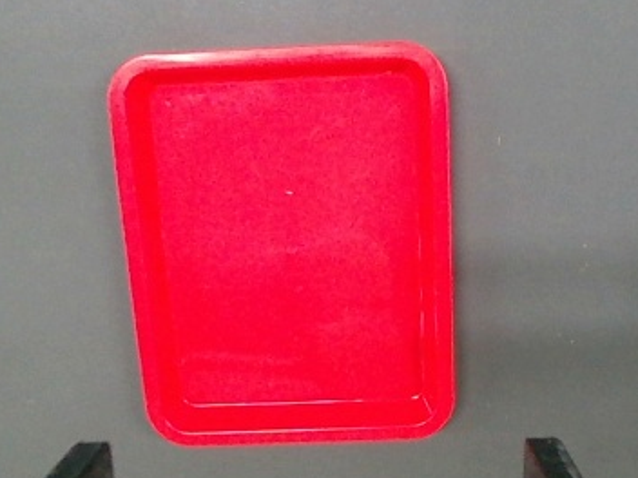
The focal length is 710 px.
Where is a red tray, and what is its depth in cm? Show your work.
Location: (281, 169)
Edge pixels: (276, 49), (294, 440)
Size in pixels = √((294 − 276)² + (440 − 49)²) = 391 px
Actual size ≈ 33.3 cm
Distance from the camera = focal length × actual size ÷ size in pixels = 710 × 33.3 ÷ 391 = 60.5 cm
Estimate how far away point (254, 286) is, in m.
0.608
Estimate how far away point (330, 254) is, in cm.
60.1
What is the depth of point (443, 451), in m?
0.641
